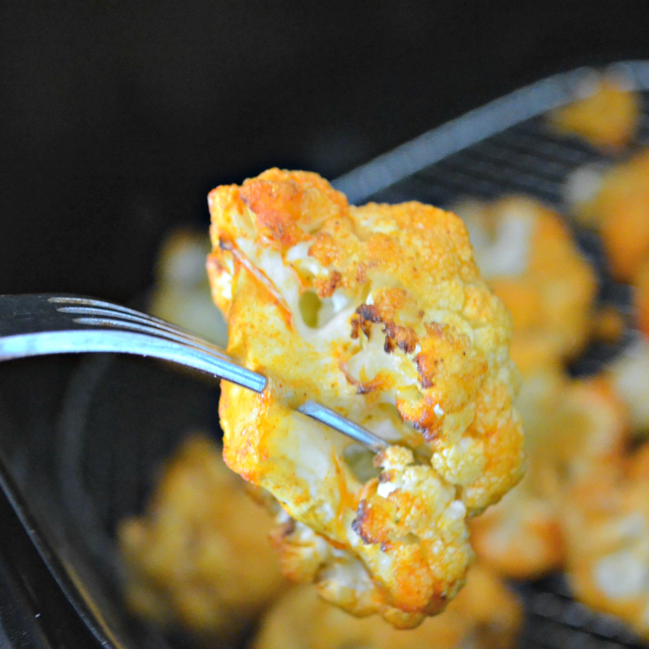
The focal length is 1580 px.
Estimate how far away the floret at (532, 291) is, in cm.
33.0
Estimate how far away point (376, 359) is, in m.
0.188
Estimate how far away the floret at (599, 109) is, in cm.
37.1
